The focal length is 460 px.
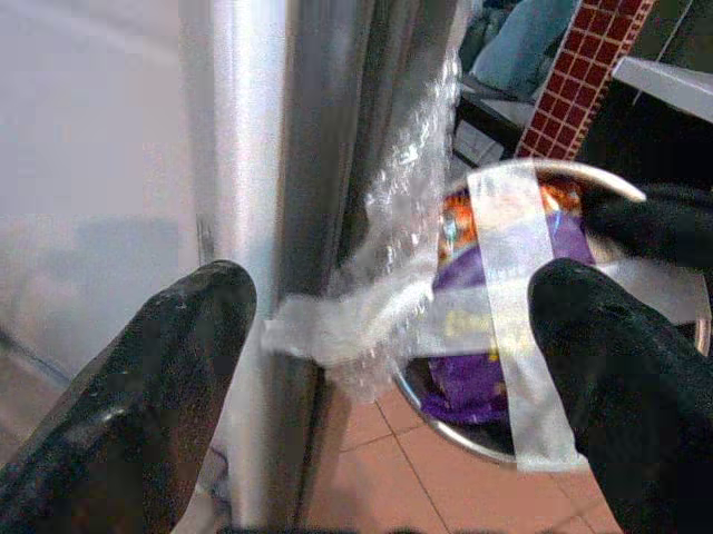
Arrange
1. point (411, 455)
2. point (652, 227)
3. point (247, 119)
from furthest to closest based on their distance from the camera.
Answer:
point (411, 455)
point (652, 227)
point (247, 119)

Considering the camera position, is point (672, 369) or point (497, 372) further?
point (497, 372)

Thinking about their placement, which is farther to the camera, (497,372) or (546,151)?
(546,151)

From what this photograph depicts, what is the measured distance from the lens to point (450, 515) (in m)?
0.85

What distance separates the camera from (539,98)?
1040 millimetres

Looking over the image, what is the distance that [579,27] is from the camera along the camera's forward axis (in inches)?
37.01

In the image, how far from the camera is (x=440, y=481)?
35.11 inches

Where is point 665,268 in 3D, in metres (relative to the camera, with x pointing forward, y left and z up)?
(0.202, -0.136, -0.002)

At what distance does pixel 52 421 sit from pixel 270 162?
0.390ft

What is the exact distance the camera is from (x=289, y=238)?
0.604 feet

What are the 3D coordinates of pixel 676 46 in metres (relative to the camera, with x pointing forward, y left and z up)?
(0.988, -0.687, 0.475)

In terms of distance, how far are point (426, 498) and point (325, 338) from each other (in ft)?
2.69

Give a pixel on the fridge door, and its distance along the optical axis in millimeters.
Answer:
(261, 166), 160 millimeters

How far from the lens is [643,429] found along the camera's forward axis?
6.5 cm

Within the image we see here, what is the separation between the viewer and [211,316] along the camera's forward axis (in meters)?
0.08

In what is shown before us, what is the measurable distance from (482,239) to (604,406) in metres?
0.16

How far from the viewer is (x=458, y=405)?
9.07 inches
